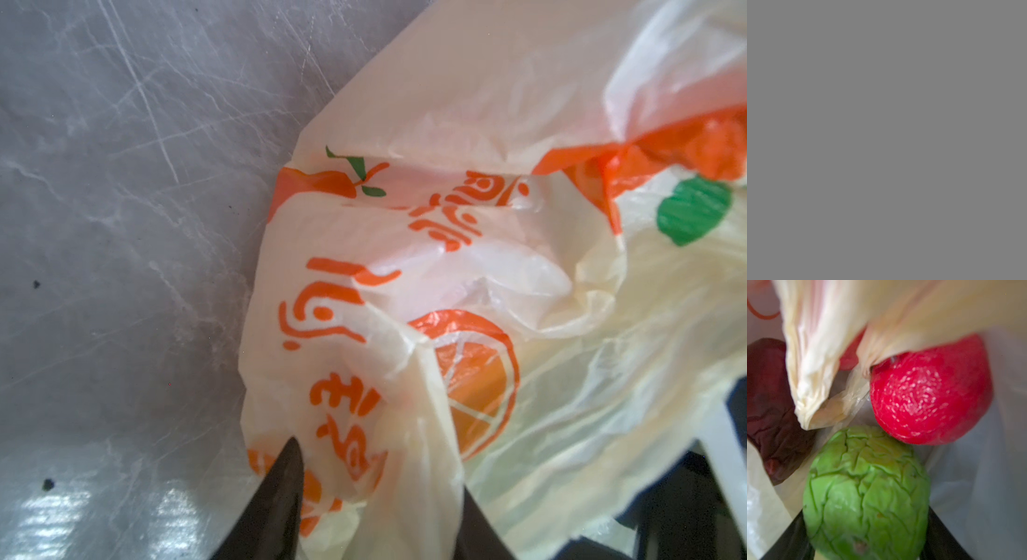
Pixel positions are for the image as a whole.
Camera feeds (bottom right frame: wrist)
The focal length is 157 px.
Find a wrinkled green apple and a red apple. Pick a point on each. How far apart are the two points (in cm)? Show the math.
Wrinkled green apple: pixel (866, 486), depth ≈ 6.2 cm
Red apple: pixel (931, 394), depth ≈ 6.3 cm
Difference in the image plane ≈ 4.3 cm
Depth difference = 6.3 − 6.2 = 0.1 cm
Distance = √(difference in the image plane² + depth difference²) = √(4.3² + 0.1²) = 4.3 cm
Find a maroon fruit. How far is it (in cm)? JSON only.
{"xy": [757, 406], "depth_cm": 8.8}
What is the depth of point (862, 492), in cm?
6.1
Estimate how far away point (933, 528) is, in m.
0.066
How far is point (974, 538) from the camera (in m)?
0.112
